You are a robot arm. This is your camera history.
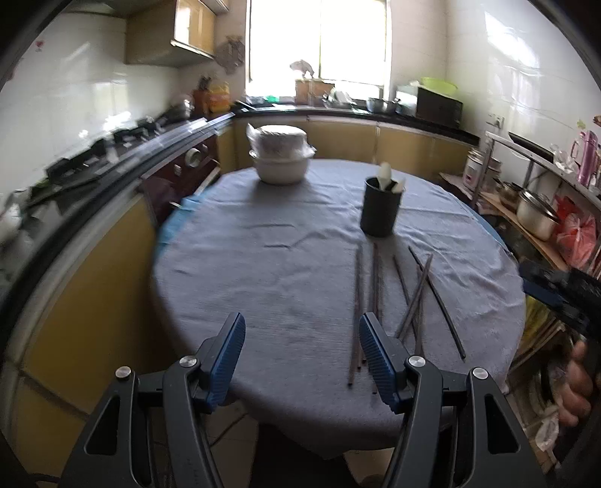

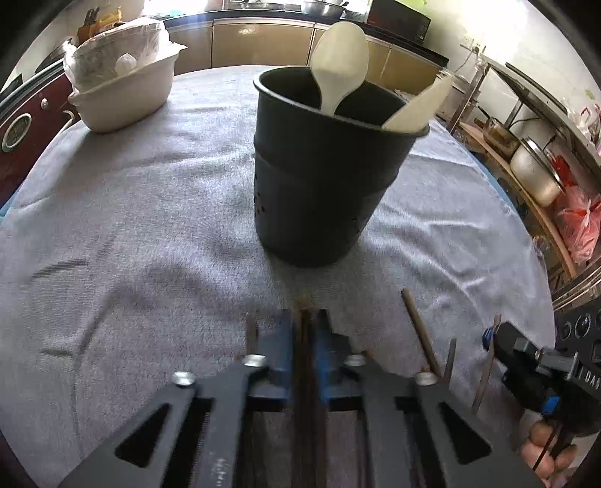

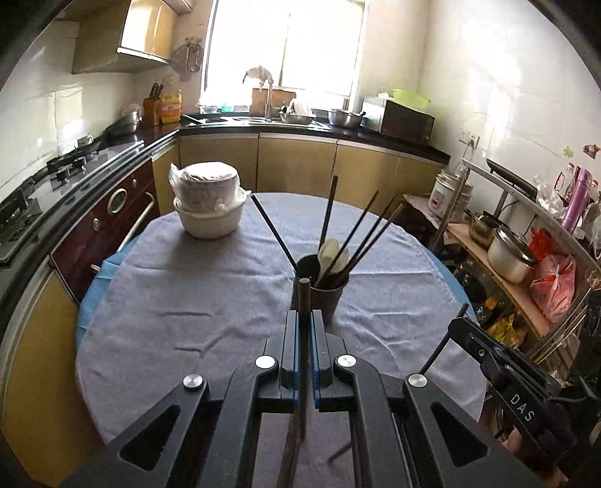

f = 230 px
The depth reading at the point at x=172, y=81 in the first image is 45.4 inches.
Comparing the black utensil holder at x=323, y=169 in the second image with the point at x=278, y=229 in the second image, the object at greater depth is the point at x=278, y=229 in the second image.
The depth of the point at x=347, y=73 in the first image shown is 55.3 inches.
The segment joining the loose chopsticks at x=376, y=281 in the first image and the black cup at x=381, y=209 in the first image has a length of 5.7 inches.
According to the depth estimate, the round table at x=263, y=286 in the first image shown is 13.5 inches from the camera.
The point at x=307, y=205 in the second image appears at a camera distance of 4.1 inches.
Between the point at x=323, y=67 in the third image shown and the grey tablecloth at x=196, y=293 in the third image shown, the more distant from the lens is the point at x=323, y=67 in the third image shown.
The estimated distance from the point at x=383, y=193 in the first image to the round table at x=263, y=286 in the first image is 10.3 inches.
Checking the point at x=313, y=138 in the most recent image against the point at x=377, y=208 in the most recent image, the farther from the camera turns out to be the point at x=377, y=208 in the most recent image.
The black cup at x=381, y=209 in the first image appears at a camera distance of 16.0 inches.
